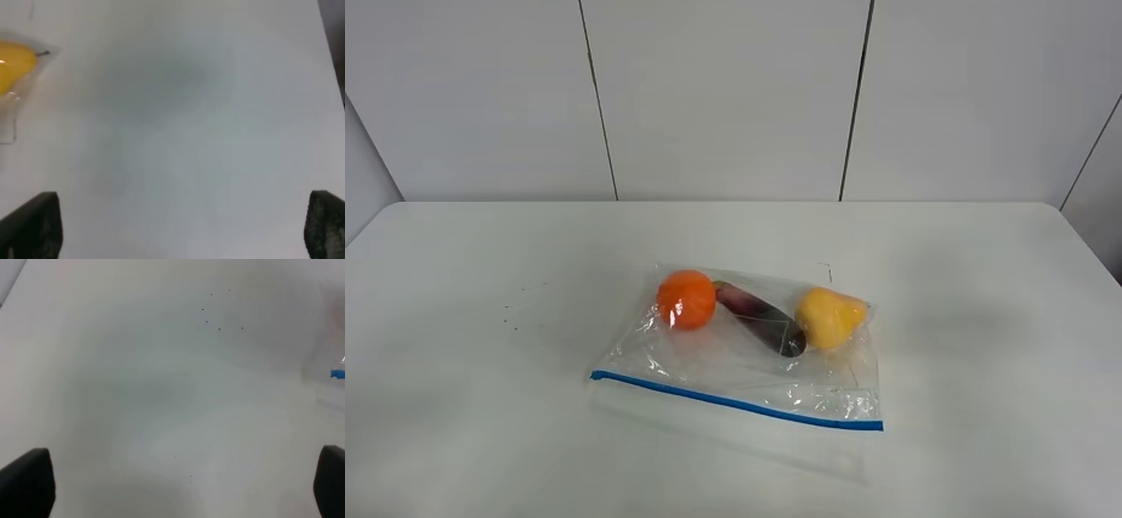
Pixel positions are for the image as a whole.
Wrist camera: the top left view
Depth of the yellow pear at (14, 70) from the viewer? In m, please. 0.380 meters.
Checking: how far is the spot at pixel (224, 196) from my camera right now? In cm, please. 37.0 centimeters.
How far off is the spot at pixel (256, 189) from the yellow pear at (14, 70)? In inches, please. 12.3 inches.
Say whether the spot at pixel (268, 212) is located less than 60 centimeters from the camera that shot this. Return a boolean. True
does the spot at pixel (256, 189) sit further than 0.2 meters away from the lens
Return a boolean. True
